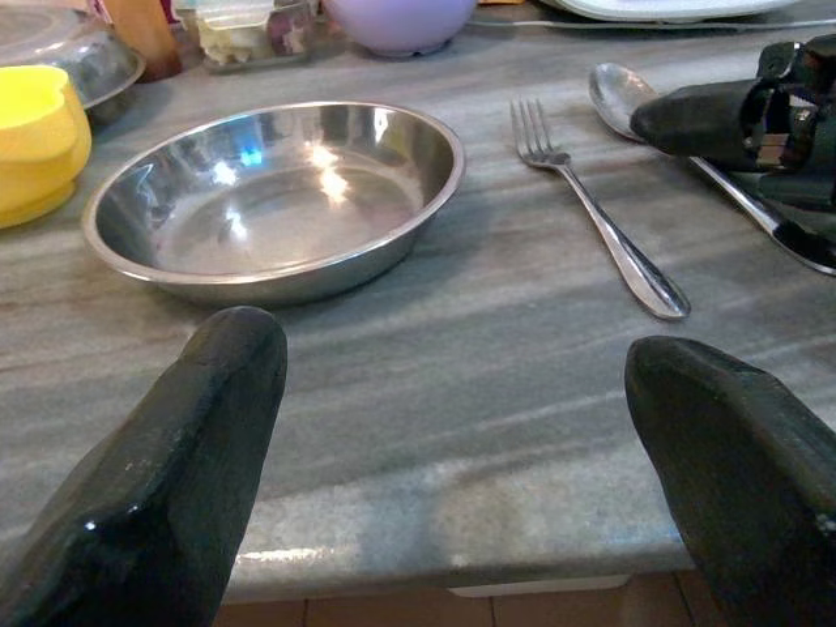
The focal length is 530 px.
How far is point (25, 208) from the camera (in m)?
0.272
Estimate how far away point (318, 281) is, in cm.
18.9
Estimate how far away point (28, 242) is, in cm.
26.9
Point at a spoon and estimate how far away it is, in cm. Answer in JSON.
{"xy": [619, 90], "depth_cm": 31.2}
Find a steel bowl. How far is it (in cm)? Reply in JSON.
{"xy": [277, 205], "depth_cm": 26.6}
